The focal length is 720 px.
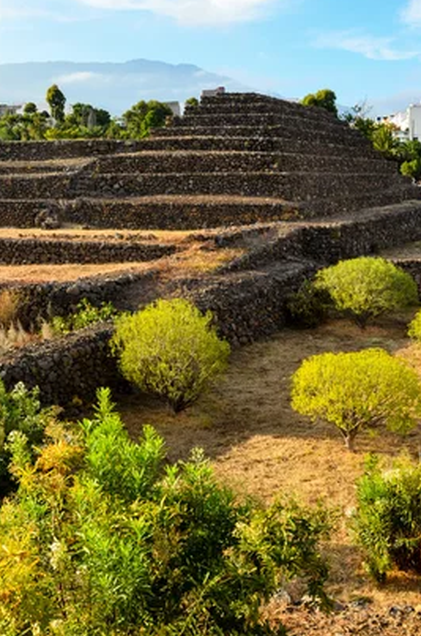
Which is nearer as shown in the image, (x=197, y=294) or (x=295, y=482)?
(x=295, y=482)

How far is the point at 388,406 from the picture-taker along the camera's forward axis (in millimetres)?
7771

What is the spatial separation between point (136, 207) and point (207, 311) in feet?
38.7

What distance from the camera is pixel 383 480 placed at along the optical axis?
19.0ft

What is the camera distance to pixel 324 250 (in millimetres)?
18140

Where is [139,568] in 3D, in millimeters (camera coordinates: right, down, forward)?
(-245, 867, 2435)

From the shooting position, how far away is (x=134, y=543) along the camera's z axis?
256cm

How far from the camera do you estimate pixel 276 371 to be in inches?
446

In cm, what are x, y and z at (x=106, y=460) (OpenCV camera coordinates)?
(-44, 59, 297)

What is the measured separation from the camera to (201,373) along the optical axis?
9026 mm

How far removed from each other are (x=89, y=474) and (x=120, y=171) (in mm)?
23002

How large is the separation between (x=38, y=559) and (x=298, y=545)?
3.97 feet

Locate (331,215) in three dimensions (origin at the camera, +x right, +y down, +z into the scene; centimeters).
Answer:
(372, -314, 2228)

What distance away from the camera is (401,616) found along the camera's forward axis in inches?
190

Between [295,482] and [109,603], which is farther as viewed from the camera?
[295,482]

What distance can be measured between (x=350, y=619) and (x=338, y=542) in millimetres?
1291

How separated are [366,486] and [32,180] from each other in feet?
74.7

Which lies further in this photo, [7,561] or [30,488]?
[30,488]

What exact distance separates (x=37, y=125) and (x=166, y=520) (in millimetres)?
52627

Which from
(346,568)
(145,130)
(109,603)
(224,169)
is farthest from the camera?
(145,130)

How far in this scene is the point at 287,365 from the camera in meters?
11.6

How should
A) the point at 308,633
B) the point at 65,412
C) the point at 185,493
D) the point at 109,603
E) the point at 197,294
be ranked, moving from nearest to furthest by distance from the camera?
the point at 109,603, the point at 185,493, the point at 308,633, the point at 65,412, the point at 197,294

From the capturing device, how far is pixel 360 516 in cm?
576
